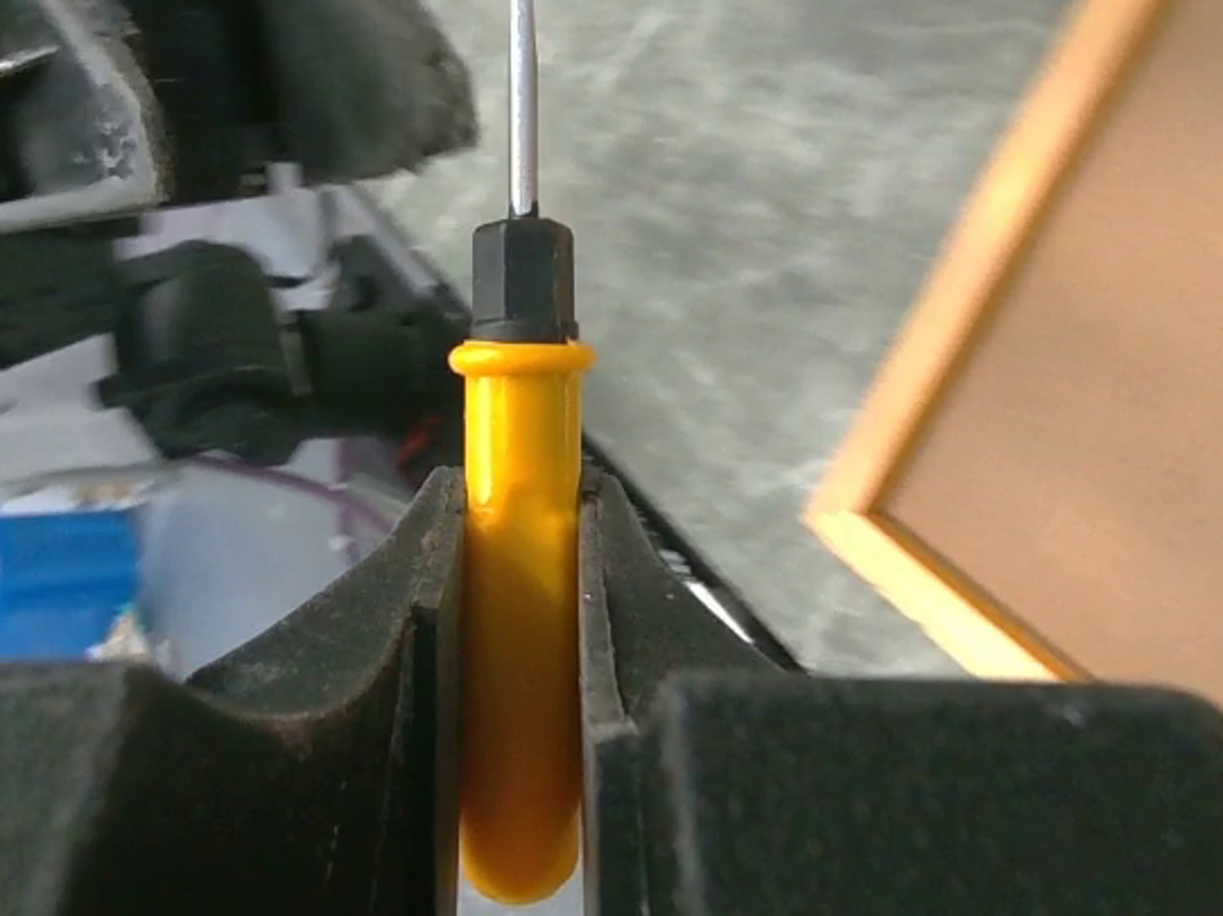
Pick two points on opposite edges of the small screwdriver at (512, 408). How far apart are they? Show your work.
Real size ≈ 1.5 cm
Edge pixels: (464, 408), (582, 408)
Size in pixels = 582 - 464 = 118 px
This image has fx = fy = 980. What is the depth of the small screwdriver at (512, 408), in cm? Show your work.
Distance from the camera = focal length · real size / size in pixels = 980 · 1.5 / 118 = 12.5 cm
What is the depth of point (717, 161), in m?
0.356
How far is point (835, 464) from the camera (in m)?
0.314
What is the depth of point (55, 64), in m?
0.156
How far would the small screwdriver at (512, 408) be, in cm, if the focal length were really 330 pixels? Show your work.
Distance from the camera = focal length · real size / size in pixels = 330 · 1.5 / 118 = 4.2 cm
